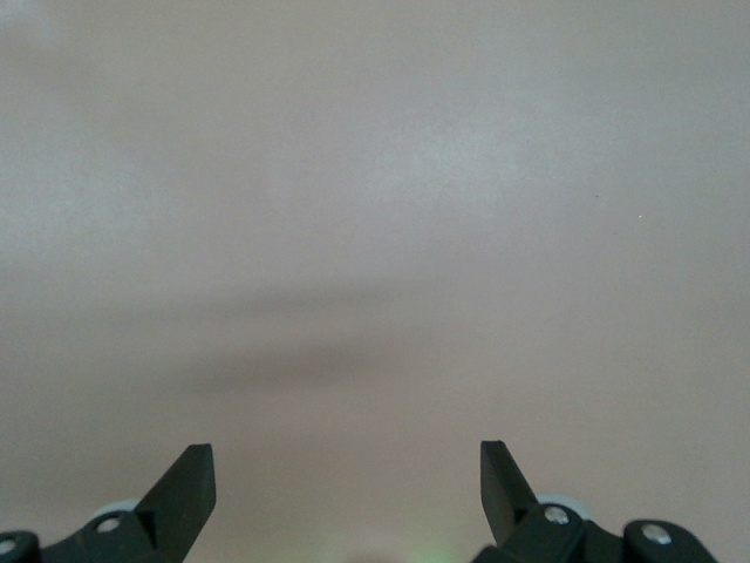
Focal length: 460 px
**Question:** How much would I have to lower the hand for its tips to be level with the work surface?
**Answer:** 474 mm

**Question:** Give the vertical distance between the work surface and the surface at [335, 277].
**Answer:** 0 mm

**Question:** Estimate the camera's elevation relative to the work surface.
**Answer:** 627 mm

